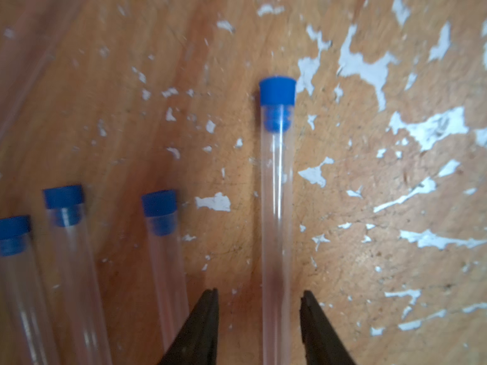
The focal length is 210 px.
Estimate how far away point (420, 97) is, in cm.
9.4
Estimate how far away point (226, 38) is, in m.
0.103
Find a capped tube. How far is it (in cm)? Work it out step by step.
Location: (277, 212)
Opposite edges: (261, 226), (291, 226)
Size in pixels = 291 - 261 = 30 px
Actual size ≈ 1.6 cm
Depth = focal length × actual size / size in pixels = 210 × 1.6 / 30 = 11.2 cm
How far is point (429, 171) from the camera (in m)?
0.097
